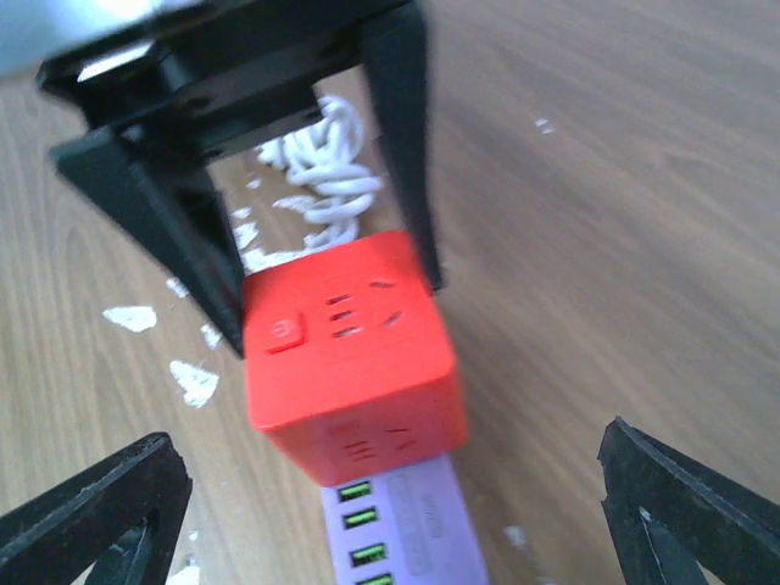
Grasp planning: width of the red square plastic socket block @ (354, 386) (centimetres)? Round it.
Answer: About 6 cm, judging by the image.
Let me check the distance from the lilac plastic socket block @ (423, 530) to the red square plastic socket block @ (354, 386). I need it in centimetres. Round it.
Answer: 7 cm
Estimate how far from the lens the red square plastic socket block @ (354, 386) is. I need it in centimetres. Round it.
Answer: Around 13 cm.
